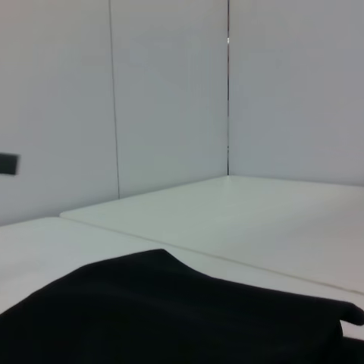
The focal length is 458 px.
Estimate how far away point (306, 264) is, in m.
0.575
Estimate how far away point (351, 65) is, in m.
1.019
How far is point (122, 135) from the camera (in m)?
1.056
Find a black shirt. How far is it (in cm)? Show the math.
Position in the image: (174, 314)
Edge pixels: (12, 306), (356, 306)
Span in pixels = 356 - 12 = 344 px
True span ≈ 32.8 cm
Distance from the camera = focal length · true span / span in pixels = 458 · 32.8 / 344 = 43.7 cm
